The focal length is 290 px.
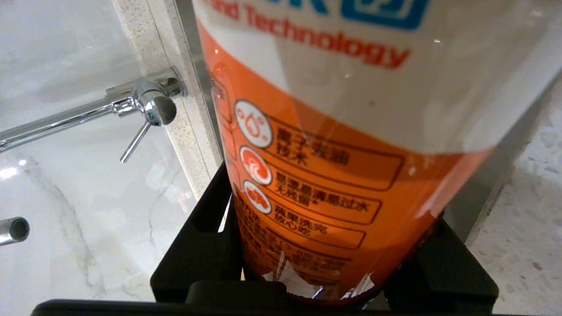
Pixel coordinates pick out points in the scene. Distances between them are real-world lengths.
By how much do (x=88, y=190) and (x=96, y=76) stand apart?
8.63 inches

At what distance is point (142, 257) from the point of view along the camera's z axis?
682 mm

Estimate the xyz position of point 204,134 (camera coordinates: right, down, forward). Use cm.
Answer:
(-14.5, -5.0, 53.3)

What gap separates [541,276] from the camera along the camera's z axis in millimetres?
98

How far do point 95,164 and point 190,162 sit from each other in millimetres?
175

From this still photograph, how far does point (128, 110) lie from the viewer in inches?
16.63

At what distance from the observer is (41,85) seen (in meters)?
0.409

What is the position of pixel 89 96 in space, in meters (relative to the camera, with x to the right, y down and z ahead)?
(-0.307, -0.104, 0.450)

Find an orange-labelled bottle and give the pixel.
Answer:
[333,145]

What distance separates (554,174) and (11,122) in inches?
22.93

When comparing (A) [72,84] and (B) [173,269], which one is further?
(A) [72,84]

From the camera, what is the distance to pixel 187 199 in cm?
67.4

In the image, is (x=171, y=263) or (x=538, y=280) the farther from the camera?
(x=538, y=280)

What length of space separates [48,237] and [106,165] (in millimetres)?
176

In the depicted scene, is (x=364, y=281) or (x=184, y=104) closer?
(x=364, y=281)

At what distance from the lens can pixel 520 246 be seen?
99mm

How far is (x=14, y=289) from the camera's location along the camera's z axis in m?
0.536

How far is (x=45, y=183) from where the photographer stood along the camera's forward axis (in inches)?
18.82
